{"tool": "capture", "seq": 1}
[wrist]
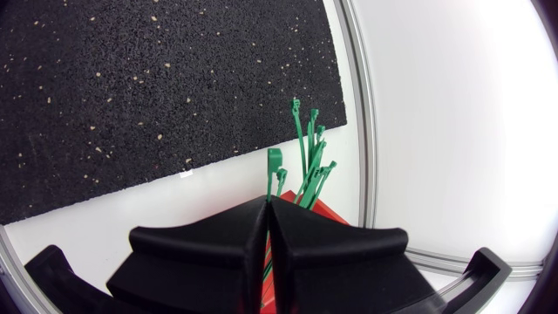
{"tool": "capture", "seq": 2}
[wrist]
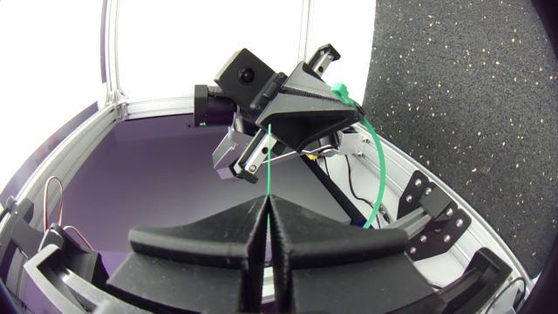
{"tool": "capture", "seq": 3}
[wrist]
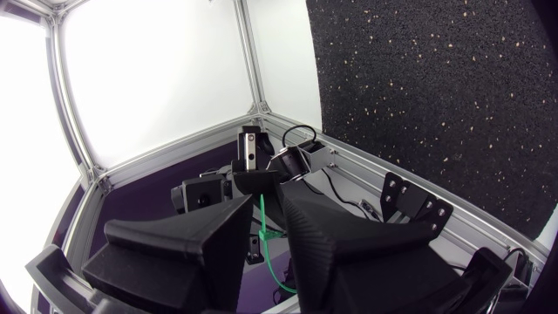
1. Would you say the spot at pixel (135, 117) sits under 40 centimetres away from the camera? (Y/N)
N.
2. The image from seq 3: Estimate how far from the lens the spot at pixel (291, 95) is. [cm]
Approx. 61.1 centimetres.
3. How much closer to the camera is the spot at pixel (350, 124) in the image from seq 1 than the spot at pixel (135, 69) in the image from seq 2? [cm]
14.4 centimetres.
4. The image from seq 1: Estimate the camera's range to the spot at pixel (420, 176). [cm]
Approx. 37.6 centimetres.
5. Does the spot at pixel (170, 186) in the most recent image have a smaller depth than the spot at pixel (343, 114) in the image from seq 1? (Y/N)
N.
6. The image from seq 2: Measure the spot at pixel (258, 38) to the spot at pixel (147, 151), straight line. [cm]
Approx. 229.2 centimetres.
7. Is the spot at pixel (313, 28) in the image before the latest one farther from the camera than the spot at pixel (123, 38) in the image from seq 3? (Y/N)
Y.
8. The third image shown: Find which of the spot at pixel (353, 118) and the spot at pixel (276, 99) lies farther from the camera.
The spot at pixel (276, 99).
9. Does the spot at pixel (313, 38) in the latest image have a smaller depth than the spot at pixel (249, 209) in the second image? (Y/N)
N.
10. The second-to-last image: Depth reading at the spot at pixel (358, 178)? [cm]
Approx. 51.9 centimetres.
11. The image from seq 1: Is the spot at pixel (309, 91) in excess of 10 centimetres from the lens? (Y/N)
Y.
